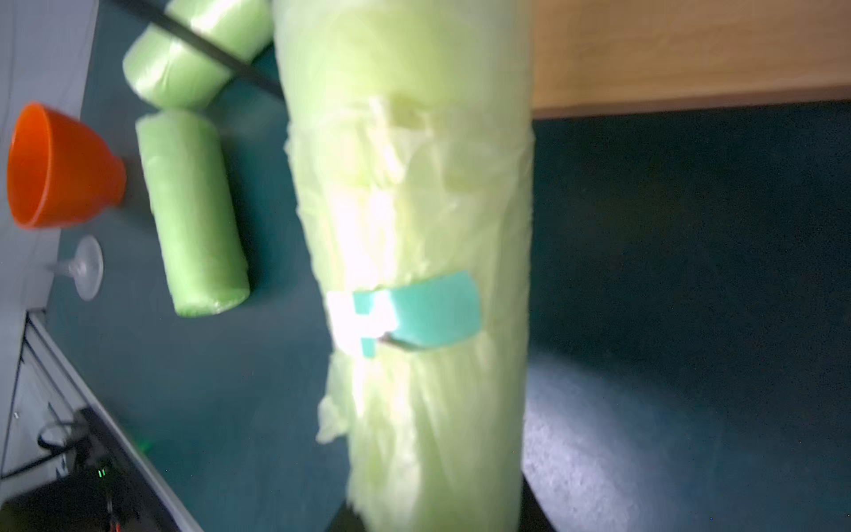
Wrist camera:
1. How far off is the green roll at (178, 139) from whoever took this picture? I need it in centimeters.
21.3
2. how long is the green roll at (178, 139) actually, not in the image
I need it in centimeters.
14.2
